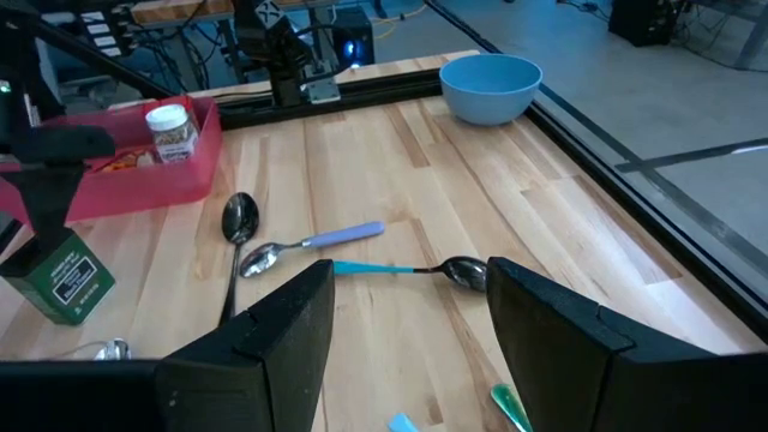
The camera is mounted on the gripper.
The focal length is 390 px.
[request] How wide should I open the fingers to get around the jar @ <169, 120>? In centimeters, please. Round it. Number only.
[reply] 5
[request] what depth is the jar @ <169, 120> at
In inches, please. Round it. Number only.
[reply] 18
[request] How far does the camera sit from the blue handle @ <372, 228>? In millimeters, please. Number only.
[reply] 440
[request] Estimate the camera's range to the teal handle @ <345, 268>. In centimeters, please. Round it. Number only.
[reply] 40
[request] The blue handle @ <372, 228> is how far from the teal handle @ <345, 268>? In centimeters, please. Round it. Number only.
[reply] 6
